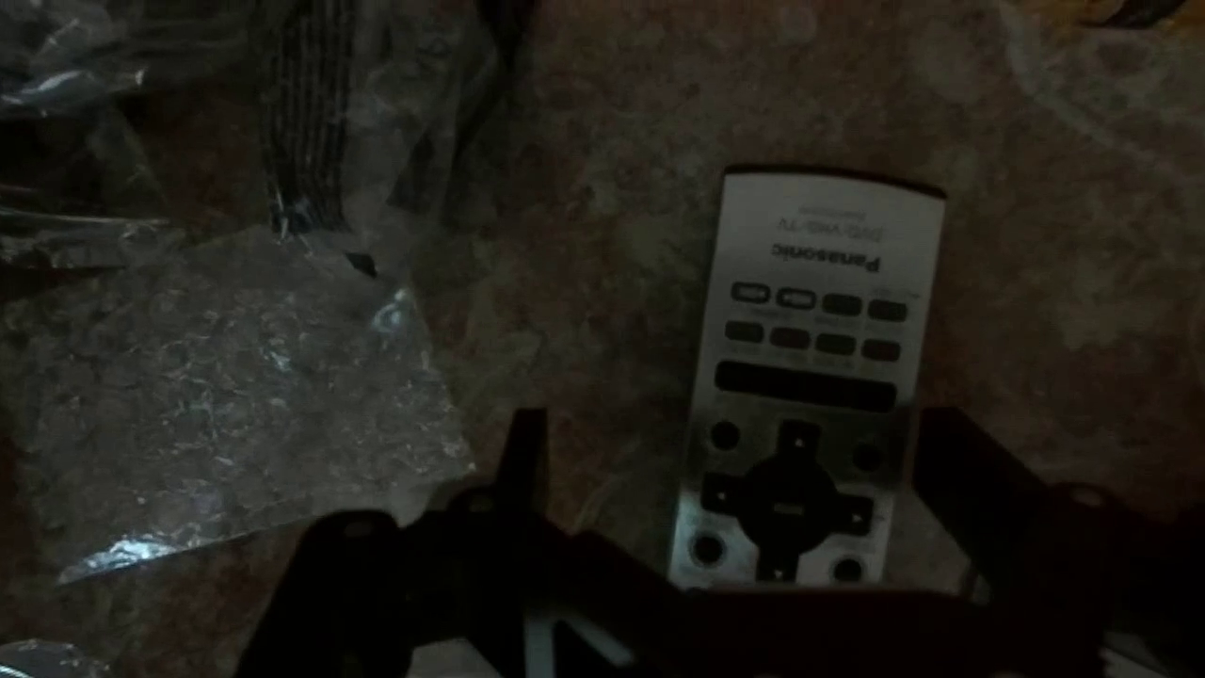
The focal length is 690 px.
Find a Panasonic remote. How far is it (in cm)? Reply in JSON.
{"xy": [806, 381], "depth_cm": 15.0}
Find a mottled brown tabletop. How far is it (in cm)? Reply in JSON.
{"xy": [583, 310], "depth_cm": 18.0}
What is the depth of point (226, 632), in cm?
18.5
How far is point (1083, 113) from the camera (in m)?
0.167
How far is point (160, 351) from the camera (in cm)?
18.1
